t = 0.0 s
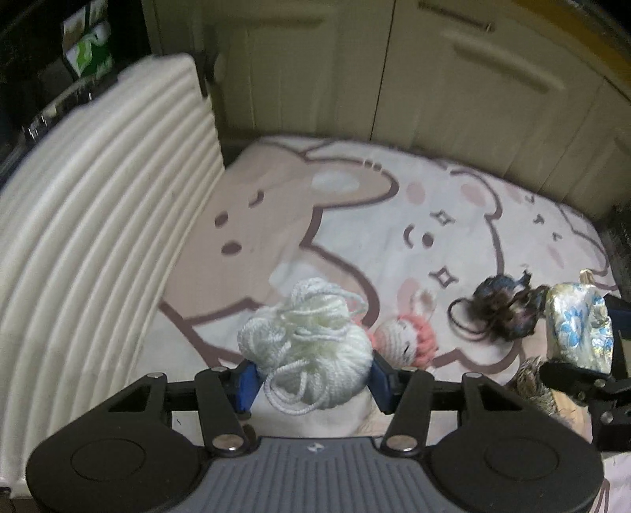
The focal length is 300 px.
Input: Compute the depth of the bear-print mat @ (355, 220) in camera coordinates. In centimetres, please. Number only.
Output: 34.2
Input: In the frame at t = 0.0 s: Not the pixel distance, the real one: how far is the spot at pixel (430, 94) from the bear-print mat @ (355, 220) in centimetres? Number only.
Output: 21.8
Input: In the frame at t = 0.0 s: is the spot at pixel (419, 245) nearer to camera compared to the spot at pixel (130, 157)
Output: No.
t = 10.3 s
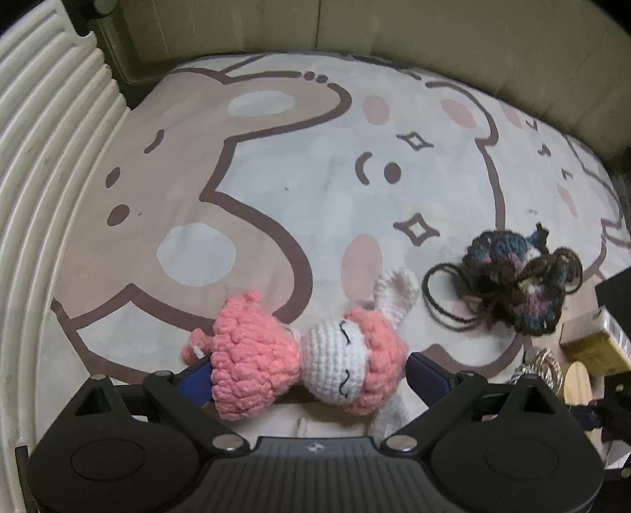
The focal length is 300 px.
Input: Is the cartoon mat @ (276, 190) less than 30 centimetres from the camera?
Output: Yes.
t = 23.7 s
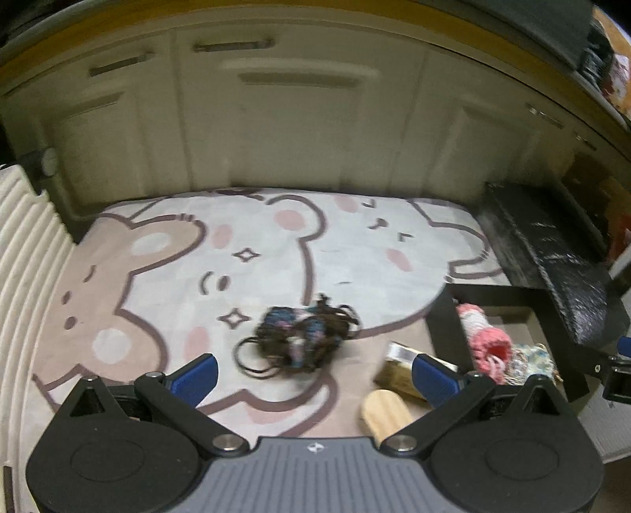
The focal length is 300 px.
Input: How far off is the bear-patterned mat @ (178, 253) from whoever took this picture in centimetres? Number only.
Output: 36.7
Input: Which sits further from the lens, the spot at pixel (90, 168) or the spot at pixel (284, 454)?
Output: spot at pixel (90, 168)
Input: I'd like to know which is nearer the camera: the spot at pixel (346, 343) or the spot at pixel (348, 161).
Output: spot at pixel (346, 343)
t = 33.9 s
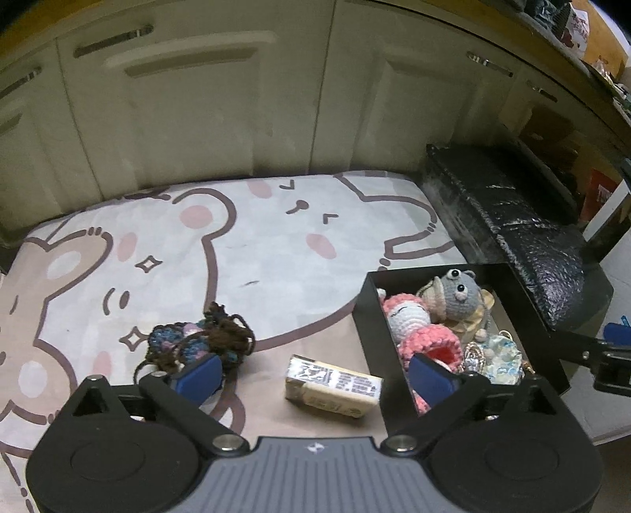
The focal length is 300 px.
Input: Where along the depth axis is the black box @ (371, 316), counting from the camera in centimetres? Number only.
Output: 26.9
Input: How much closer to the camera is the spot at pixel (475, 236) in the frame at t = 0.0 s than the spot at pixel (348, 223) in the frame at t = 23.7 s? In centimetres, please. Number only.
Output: 10.1
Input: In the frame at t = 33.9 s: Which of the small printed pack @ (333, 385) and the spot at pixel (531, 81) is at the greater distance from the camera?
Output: spot at pixel (531, 81)
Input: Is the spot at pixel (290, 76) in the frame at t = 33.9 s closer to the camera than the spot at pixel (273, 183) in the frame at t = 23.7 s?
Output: Yes.
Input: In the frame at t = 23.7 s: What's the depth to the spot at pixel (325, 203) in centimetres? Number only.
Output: 47.0
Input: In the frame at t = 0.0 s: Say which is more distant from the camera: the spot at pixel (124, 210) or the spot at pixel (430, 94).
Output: spot at pixel (430, 94)
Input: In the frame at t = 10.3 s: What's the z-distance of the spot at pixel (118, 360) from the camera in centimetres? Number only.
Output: 16.0
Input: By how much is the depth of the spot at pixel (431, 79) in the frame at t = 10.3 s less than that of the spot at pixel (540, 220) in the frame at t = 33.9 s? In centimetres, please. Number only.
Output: 9.2
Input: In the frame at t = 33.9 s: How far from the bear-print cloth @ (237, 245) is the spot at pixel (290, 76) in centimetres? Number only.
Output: 23.5
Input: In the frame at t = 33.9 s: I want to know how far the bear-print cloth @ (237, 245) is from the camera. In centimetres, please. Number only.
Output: 35.0
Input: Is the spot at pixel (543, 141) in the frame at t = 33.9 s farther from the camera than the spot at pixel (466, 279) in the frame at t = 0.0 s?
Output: Yes.
